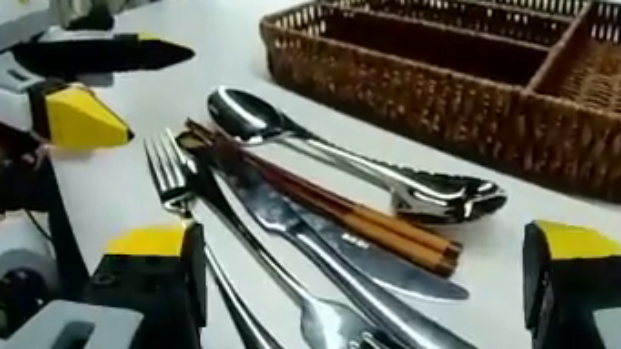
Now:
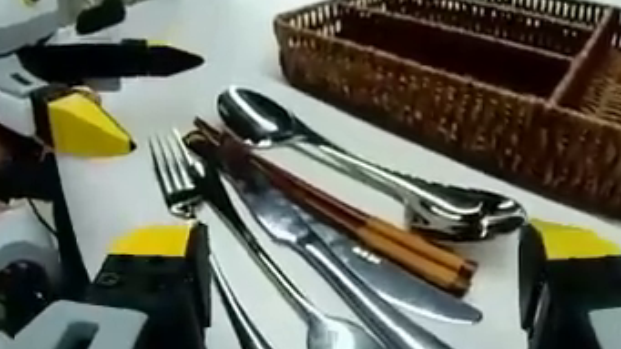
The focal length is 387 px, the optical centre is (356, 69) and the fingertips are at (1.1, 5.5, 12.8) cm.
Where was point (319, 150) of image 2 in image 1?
[308, 144]
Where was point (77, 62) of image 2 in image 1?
[71, 59]
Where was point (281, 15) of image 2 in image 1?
[267, 17]
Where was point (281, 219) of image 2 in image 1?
[272, 210]
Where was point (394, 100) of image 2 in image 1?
[378, 96]
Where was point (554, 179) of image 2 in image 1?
[535, 163]
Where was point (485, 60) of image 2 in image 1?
[466, 54]
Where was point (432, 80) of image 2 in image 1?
[414, 74]
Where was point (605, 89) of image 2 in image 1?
[585, 79]
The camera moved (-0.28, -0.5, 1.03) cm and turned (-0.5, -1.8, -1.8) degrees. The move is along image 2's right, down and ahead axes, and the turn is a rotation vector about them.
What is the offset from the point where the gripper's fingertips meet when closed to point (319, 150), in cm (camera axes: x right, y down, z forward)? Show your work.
In image 1: (308, 144)
Lens distortion: small
Without the rotation = (308, 144) rotated by (0.5, 1.8, 1.8) degrees = (318, 139)
Parallax in y = 139 − 150 = -11 px
Pixels from centre = 139 − 69 = 70 px
Depth = (focal length × move down − pixels from centre × move ahead) / parallax = (387 × (-0.5) − 70 × 1.03) / (-11) = (-193.5 − 72.1) / (-11) = -265.6 / (-11) = 24.1 cm
Right of the camera = (x − centre x) × depth / focal length = (319 − 356) × 24.1 / 387 = -2.3 cm
Down from the camera = (y − centre y) × depth / focal length = (150 − 69) × 24.1 / 387 = 5.0 cm
From the fingertips = (right, down, depth) − fingertips = (-2.3, 5.0, 24.1) − (1.1, 5.5, 12.8) = (-3.4, -0.5, 11.3) cm
Is that point where the fingertips would close? no
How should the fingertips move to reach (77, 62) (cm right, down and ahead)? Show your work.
In image 1: (71, 59)
Lens distortion: too large to triangulate
Depth by eye ≈ 23.1 cm
Right of the camera ≈ -20.7 cm
Down from the camera ≈ -0.5 cm
From the fingertips = (right, down, depth) − fingertips = (-20.7, -0.5, 23.1) − (1.1, 5.5, 12.8) = (-21.8, -6.0, 10.3) cm
Is that point where the fingertips would close? no
